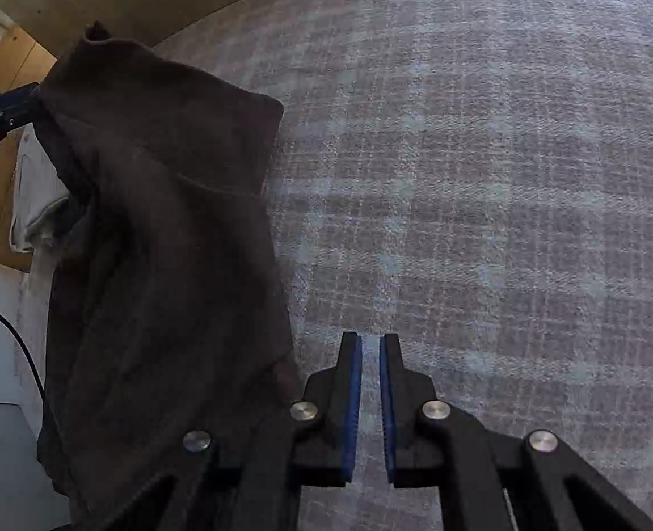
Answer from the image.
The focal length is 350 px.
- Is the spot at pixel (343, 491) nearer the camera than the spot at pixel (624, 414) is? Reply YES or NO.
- NO
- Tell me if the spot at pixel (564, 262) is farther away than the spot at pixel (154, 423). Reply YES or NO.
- NO
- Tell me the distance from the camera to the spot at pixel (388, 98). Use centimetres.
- roughly 18.6 cm
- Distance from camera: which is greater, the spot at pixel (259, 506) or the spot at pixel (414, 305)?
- the spot at pixel (414, 305)
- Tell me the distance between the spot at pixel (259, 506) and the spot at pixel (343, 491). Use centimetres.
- roughly 12.9 cm
